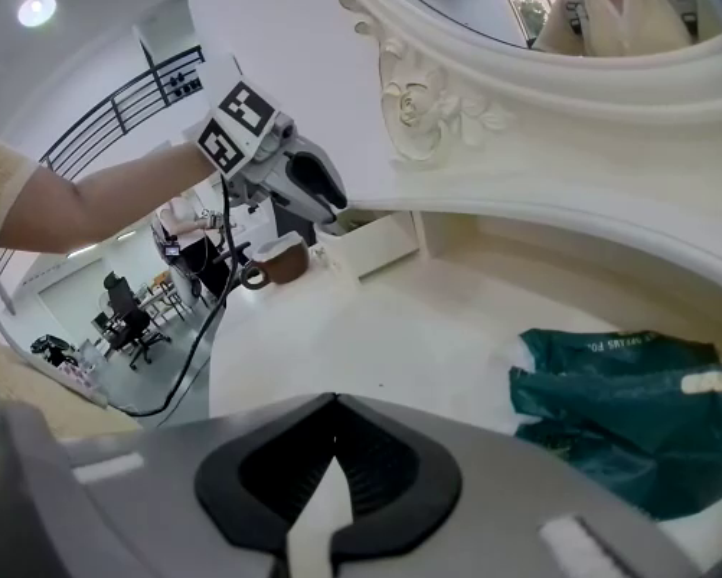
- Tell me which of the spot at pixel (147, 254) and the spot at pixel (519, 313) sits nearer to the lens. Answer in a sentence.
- Measured from the camera, the closer of the spot at pixel (147, 254) and the spot at pixel (519, 313) is the spot at pixel (519, 313).
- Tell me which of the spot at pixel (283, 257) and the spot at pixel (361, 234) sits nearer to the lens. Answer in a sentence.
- Measured from the camera, the closer of the spot at pixel (283, 257) and the spot at pixel (361, 234) is the spot at pixel (361, 234).
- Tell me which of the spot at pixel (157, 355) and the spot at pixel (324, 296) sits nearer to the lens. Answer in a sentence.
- Measured from the camera, the closer of the spot at pixel (157, 355) and the spot at pixel (324, 296) is the spot at pixel (324, 296).
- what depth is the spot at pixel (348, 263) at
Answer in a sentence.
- The range from the camera to the spot at pixel (348, 263) is 25.9 cm.
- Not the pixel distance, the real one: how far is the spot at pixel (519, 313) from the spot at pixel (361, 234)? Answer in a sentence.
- distance from the spot at pixel (519, 313) to the spot at pixel (361, 234) is roughly 18.0 cm
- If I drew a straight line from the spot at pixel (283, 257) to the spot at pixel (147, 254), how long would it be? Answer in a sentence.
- The distance from the spot at pixel (283, 257) to the spot at pixel (147, 254) is 420.1 cm.
